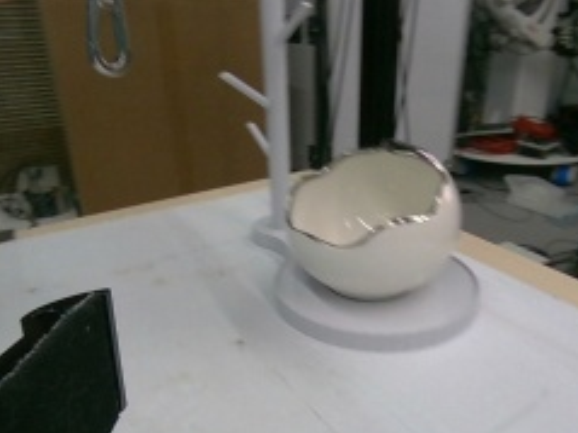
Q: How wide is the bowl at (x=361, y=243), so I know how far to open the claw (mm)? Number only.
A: 130
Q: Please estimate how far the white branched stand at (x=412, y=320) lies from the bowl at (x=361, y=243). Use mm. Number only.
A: 72
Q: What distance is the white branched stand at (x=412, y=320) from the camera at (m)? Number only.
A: 0.382
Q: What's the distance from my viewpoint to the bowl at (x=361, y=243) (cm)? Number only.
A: 35.5
